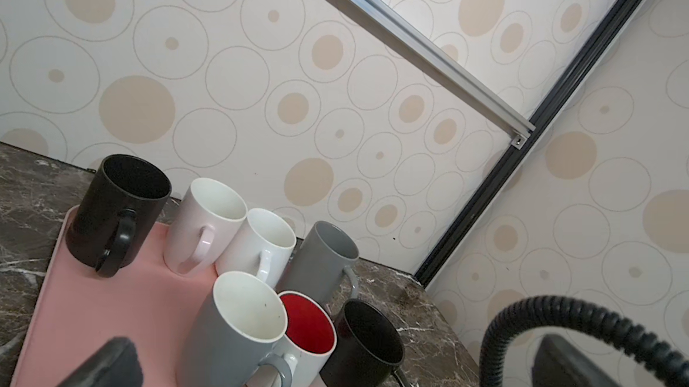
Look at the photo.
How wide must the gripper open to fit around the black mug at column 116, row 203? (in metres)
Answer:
0.076m
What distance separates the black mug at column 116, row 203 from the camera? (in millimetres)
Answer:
422mm
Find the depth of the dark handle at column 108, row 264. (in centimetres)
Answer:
40.2cm
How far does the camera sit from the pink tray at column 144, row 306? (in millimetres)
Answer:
440mm
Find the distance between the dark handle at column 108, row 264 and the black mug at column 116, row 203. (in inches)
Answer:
2.3in
